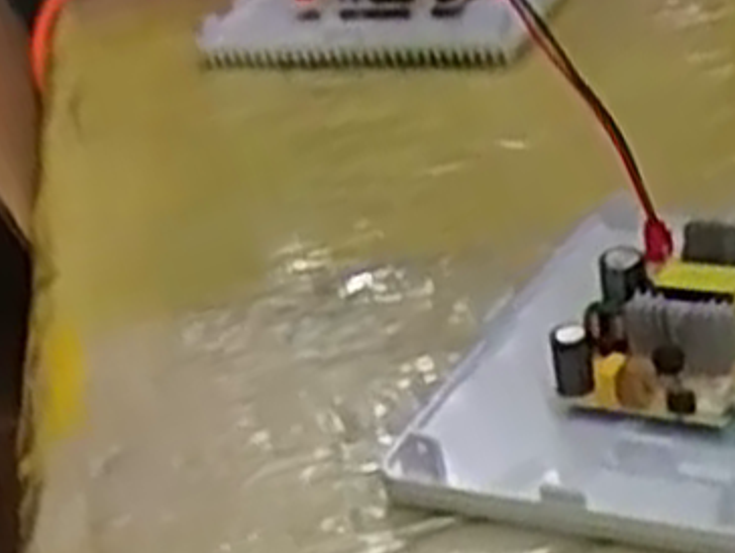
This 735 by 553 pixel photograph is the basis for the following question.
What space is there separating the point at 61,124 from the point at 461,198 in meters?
0.25

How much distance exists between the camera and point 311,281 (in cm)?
66.7

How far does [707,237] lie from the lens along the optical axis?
550 mm

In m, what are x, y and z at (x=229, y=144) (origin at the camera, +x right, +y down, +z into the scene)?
(-0.070, -0.067, 0.822)

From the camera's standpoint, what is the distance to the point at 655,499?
47.2 cm

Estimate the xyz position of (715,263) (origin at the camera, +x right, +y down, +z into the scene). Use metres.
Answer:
(0.119, -0.004, 0.541)

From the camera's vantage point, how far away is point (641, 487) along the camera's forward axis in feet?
1.57

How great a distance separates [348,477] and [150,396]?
10.3cm

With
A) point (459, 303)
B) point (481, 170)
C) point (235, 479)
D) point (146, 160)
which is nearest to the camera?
point (235, 479)

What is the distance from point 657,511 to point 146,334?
24.8 cm

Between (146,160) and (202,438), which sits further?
(146,160)

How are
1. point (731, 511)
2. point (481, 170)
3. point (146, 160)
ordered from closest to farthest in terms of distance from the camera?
point (731, 511) → point (481, 170) → point (146, 160)

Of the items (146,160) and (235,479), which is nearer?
(235,479)

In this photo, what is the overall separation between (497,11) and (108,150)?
22.2 cm

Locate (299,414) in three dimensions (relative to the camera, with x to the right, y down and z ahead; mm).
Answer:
(-24, 49, 571)

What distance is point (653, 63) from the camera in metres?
0.82

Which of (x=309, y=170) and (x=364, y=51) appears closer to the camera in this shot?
(x=309, y=170)

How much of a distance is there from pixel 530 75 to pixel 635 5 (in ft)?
0.41

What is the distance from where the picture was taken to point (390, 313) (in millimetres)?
628

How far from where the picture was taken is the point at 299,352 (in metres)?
0.60

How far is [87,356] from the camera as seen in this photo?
64.3cm

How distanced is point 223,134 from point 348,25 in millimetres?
125

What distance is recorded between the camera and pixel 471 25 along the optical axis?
892mm
